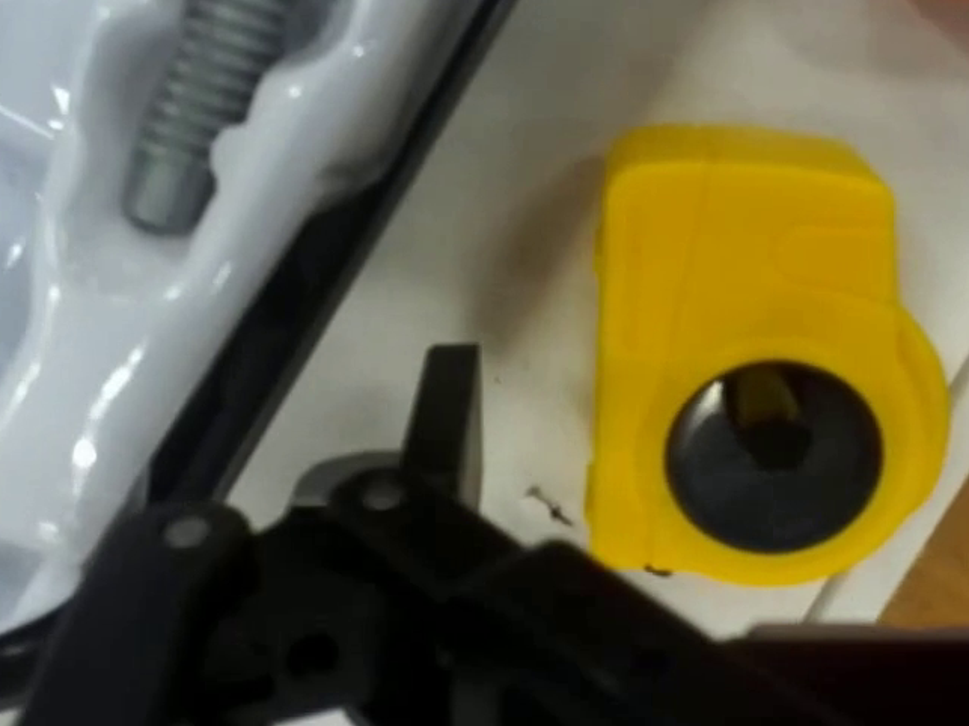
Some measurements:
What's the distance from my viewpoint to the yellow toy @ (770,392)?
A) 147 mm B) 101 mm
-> A)
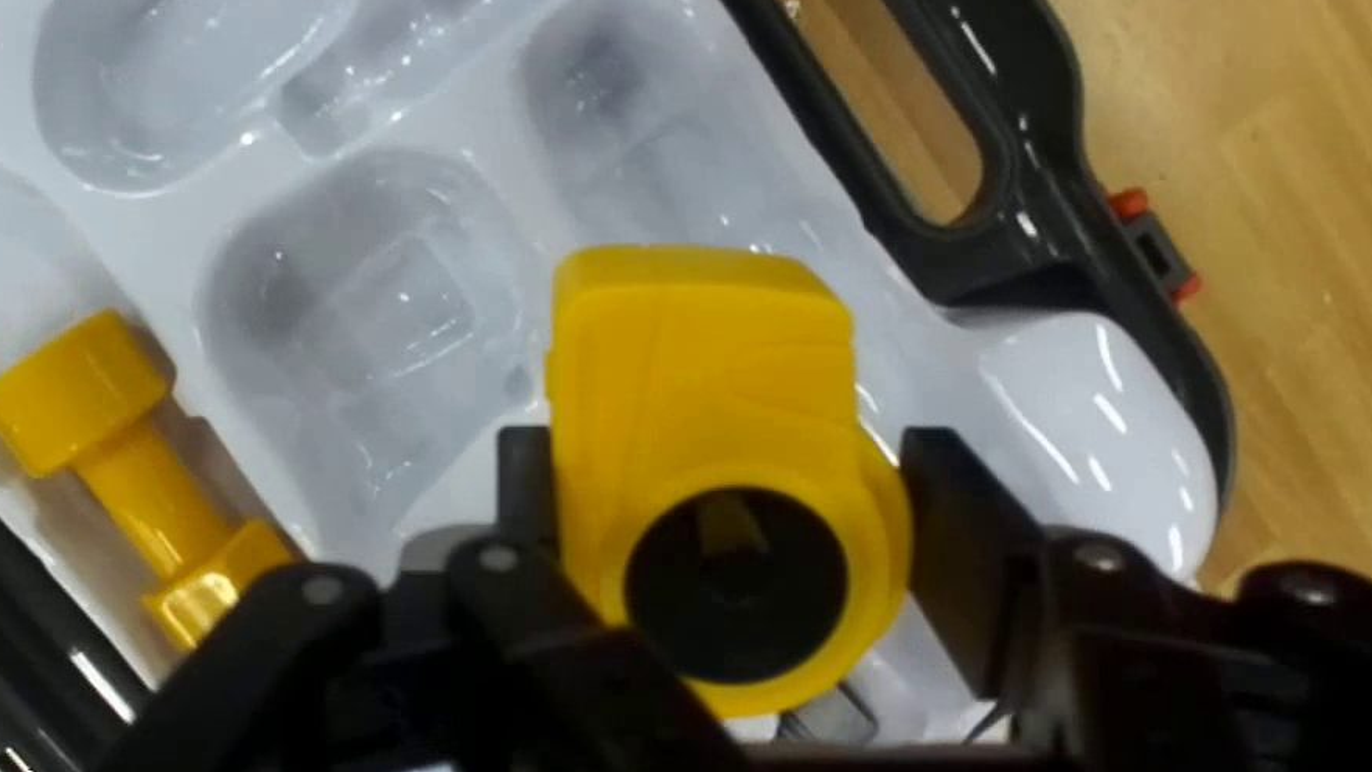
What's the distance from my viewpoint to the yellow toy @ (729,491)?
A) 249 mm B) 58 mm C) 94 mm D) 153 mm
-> D)
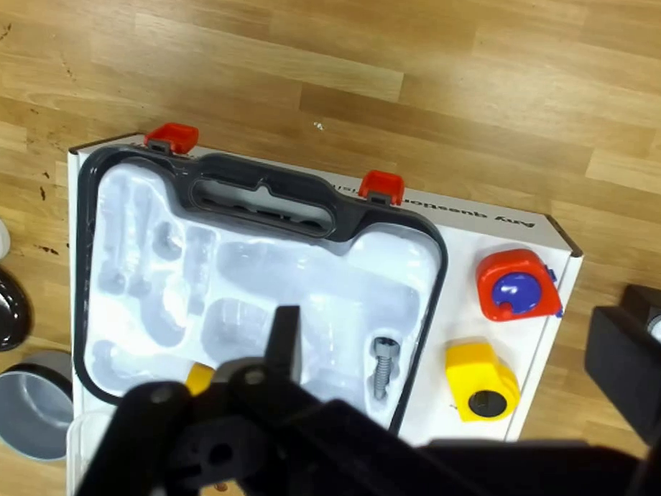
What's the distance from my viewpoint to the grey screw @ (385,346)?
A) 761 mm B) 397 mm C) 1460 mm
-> B)
